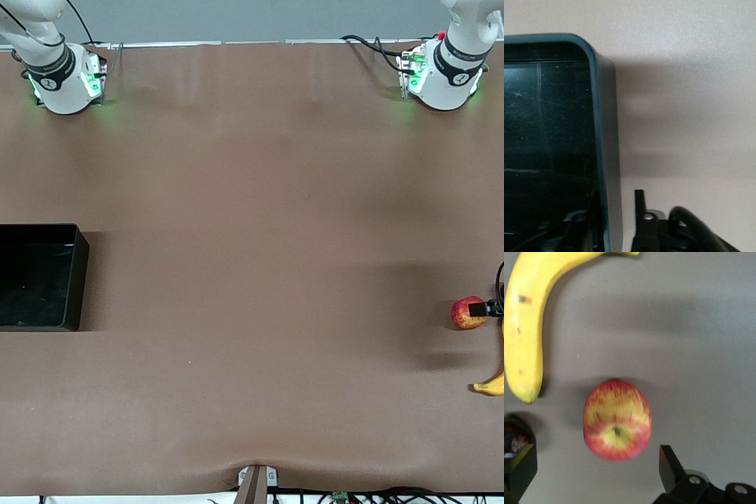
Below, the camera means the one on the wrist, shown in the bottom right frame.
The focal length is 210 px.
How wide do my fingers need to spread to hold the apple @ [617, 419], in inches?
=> 2.5 inches
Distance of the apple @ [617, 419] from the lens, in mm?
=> 181 millimetres
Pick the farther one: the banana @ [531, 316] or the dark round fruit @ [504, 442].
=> the dark round fruit
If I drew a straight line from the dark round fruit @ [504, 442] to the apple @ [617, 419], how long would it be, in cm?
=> 11.8 centimetres
